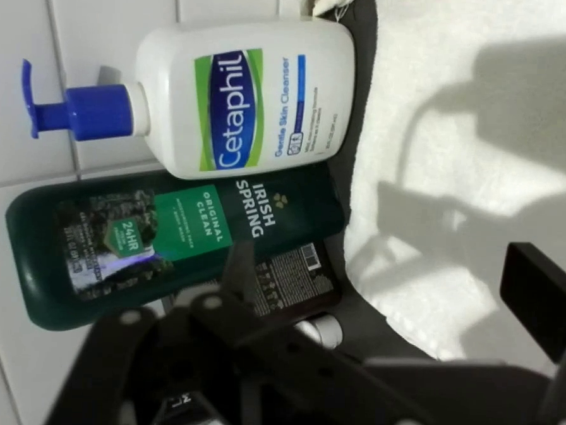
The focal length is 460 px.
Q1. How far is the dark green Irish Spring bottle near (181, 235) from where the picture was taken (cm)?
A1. 30.4

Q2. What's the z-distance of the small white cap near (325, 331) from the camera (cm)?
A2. 39.9

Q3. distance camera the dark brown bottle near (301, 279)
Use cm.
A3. 38.2

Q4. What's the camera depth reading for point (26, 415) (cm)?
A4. 37.1

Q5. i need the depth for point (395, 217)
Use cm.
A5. 29.8

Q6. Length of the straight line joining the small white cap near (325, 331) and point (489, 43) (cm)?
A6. 26.2

